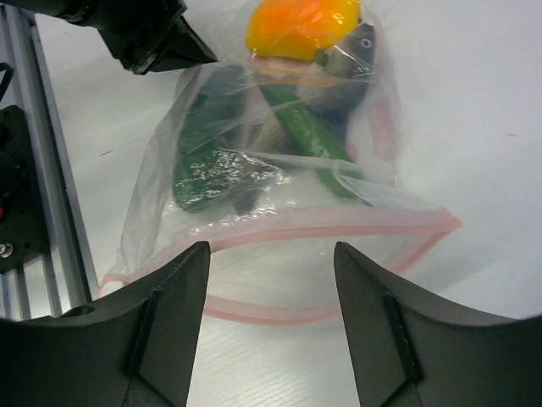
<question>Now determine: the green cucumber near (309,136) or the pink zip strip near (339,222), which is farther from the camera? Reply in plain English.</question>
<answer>Of the green cucumber near (309,136) and the pink zip strip near (339,222), the camera is farther from the green cucumber.</answer>
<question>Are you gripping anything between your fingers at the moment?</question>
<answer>No, my two black fingers are open with nothing held between them.</answer>
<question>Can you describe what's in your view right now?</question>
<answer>I see a clear bag with a pink-edged opening on a white surface, holding an orange-yellow item, long green items and a grey fish-like object, with my open black fingers in front and another black mechanical part at the upper left.</answer>
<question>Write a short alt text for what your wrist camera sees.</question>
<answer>Clear plastic bag with a pink-edged opening and colorful food-like items inside, on a white surface in front of an open black gripper.</answer>
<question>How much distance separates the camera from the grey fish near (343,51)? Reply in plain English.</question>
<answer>The distance from the camera to the grey fish near (343,51) is 301 millimetres.</answer>
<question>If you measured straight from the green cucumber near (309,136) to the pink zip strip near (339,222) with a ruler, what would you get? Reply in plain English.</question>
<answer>The straight-line distance between the green cucumber near (309,136) and the pink zip strip near (339,222) is 85 millimetres.</answer>
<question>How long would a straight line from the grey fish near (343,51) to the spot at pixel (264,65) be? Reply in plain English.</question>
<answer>A string stretched from the grey fish near (343,51) to the spot at pixel (264,65) would measure 78 millimetres.</answer>
